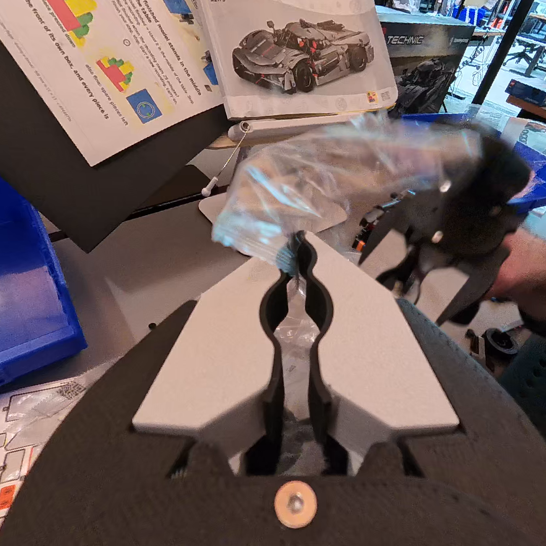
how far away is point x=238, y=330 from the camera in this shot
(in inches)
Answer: Looks like 3.4 in.
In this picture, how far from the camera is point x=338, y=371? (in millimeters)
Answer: Approximately 73 mm.
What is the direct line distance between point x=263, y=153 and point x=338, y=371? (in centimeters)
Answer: Just about 8.9 cm.
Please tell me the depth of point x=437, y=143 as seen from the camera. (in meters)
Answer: Close to 0.171 m.
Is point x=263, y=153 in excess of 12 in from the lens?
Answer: nope
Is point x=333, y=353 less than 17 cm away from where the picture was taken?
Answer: yep
